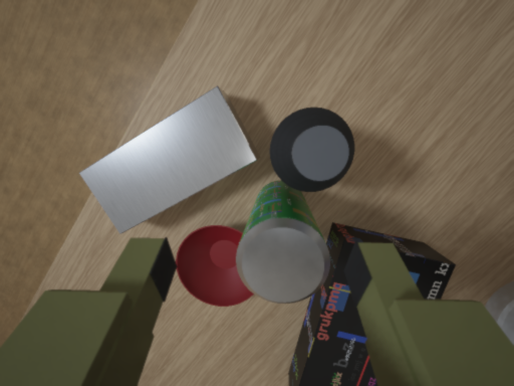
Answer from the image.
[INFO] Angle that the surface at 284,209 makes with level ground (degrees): 90
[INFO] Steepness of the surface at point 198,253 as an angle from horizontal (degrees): 41
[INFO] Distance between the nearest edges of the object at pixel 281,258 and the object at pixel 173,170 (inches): 1.1
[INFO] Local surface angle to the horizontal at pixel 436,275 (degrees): 0
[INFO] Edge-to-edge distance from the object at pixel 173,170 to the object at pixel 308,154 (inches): 0.5
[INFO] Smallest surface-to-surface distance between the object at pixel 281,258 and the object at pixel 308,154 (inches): 0.3
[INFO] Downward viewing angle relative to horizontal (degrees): 77
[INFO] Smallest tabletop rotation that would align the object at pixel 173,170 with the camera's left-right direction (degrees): 28
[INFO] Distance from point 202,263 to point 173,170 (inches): 4.6
